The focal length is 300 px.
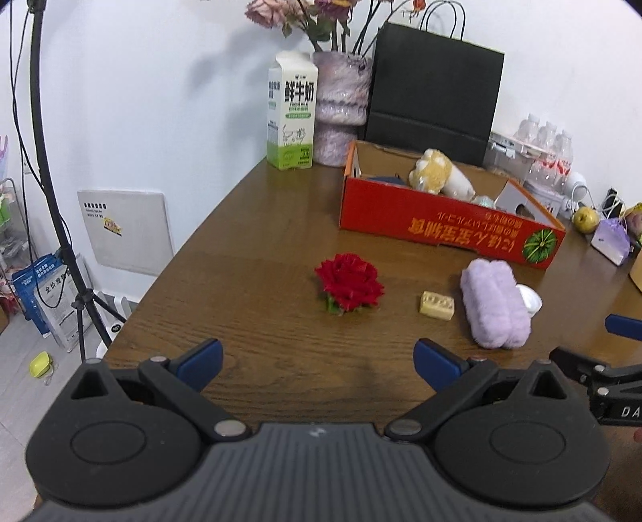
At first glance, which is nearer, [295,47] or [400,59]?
[400,59]

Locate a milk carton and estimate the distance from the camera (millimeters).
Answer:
(291, 113), 492 millimeters

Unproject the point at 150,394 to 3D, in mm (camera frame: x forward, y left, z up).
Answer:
(80, 55, -41)

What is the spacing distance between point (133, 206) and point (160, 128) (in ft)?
0.938

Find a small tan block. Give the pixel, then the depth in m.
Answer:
[436,305], 0.258 m

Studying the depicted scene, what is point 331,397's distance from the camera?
19.0 cm

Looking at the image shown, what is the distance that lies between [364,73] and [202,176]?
0.509 metres

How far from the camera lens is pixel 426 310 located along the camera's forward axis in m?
0.258

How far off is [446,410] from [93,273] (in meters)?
1.414

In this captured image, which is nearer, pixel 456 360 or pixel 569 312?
pixel 456 360

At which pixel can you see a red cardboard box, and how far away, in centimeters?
(441, 223), 34.5 centimeters

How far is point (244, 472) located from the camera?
45 mm

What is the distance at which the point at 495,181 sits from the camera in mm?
503

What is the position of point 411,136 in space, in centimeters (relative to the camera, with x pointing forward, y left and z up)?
(54.0, -18.6, 26.2)

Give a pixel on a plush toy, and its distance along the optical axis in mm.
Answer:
(437, 177), 446 mm

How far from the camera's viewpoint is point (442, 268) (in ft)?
1.085

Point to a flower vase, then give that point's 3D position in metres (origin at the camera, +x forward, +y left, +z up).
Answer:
(341,109), at (0.513, -0.044, 0.300)

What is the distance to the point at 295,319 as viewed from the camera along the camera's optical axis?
248mm

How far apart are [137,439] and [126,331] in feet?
0.677

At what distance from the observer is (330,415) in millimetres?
179

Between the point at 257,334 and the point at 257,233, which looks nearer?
the point at 257,334

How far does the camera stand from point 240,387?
19.0 centimetres

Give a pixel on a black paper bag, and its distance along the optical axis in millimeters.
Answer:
[433,92], 482 millimeters
